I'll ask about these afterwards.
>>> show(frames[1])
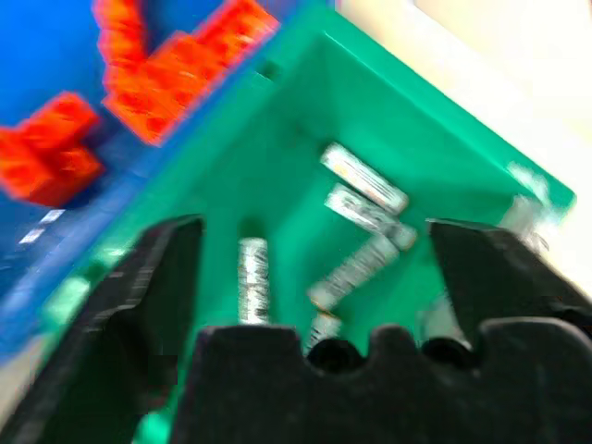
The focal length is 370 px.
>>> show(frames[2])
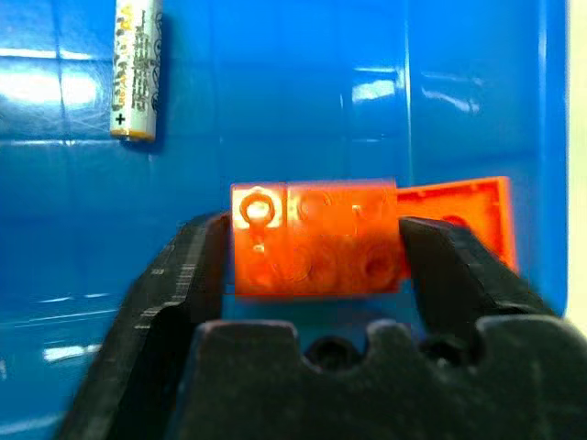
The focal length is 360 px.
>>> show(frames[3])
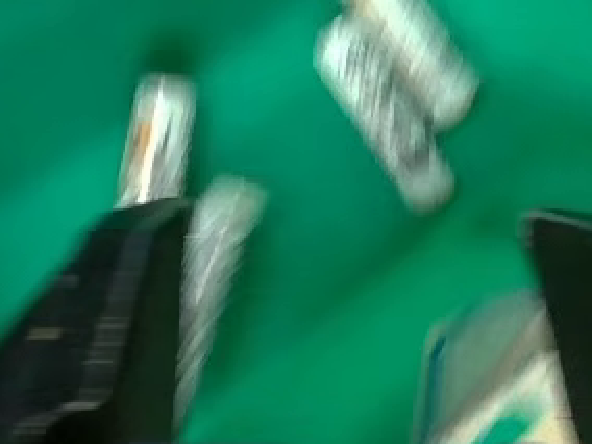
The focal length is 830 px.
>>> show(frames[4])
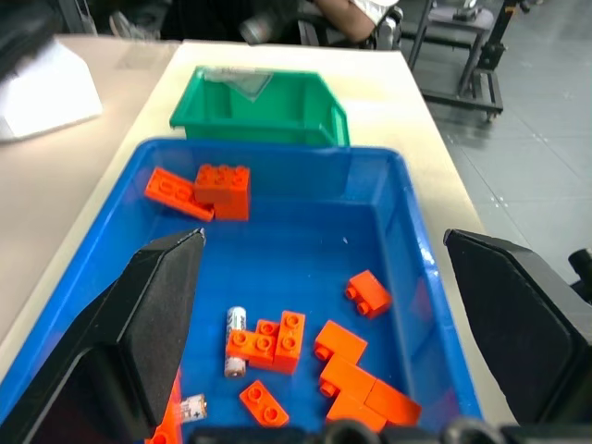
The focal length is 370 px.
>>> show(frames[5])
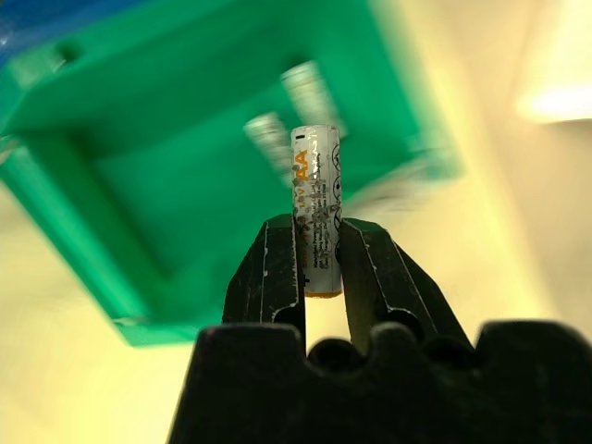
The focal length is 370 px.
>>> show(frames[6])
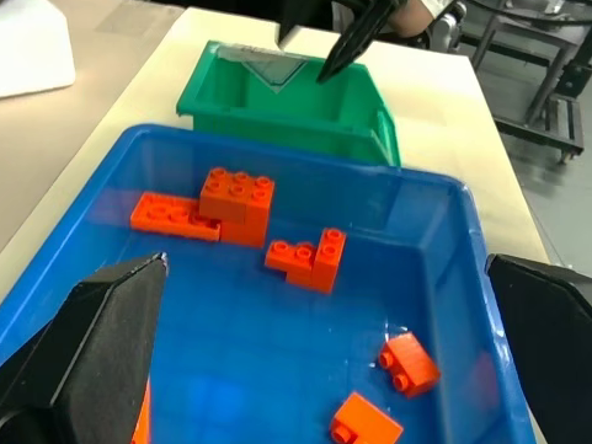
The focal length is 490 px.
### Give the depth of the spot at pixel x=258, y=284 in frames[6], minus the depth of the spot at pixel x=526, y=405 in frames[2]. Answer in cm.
25.5 centimeters

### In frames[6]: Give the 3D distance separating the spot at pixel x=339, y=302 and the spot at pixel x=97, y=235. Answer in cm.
14.7 centimeters

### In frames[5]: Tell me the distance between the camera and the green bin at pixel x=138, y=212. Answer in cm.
19.7 centimeters

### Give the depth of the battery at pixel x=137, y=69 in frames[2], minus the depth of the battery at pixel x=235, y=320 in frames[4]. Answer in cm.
-12.5 centimeters

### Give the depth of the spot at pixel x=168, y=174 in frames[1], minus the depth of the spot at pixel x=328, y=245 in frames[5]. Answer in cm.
2.2 centimeters

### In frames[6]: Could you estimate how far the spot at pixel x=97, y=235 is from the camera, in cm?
27.0 centimeters

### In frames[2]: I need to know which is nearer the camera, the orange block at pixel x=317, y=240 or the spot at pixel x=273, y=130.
the orange block at pixel x=317, y=240

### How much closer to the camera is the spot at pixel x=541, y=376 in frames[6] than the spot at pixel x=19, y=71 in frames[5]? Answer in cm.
3.9 centimeters

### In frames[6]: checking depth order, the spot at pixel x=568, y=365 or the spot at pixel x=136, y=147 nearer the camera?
the spot at pixel x=568, y=365

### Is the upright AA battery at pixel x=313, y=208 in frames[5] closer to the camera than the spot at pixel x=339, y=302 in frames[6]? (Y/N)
Y

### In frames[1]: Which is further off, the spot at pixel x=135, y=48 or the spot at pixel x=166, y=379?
the spot at pixel x=135, y=48

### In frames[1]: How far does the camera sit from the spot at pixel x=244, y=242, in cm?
18.8 centimeters

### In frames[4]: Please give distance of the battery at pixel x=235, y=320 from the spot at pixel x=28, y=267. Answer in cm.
17.7 centimeters

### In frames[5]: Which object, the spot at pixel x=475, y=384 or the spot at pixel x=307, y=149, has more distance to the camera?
the spot at pixel x=307, y=149

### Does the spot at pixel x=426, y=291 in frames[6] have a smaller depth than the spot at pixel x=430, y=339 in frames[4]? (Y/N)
N

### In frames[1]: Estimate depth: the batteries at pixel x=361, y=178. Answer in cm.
20.0 centimeters

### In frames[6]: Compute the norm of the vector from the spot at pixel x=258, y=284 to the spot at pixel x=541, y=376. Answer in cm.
23.2 centimeters

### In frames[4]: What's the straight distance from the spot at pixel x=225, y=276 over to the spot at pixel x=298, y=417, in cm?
11.5 centimeters

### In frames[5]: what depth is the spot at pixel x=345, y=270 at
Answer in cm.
9.7 centimeters

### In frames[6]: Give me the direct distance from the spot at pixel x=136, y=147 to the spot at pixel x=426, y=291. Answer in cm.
20.8 centimeters

